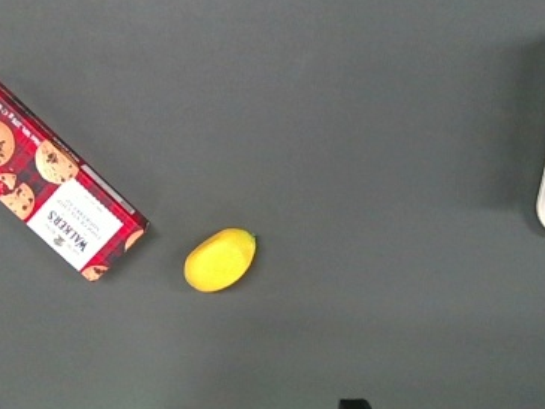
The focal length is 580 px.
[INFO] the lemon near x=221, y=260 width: 5.2 cm
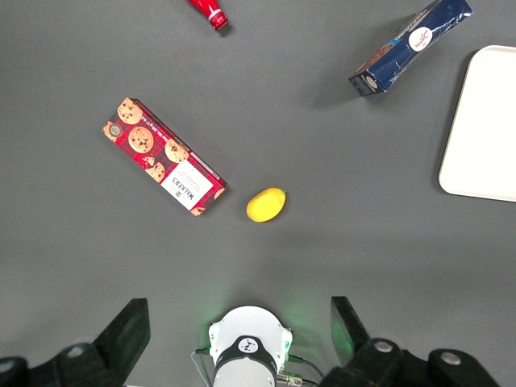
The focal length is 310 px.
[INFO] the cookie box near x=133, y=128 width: 8.3 cm
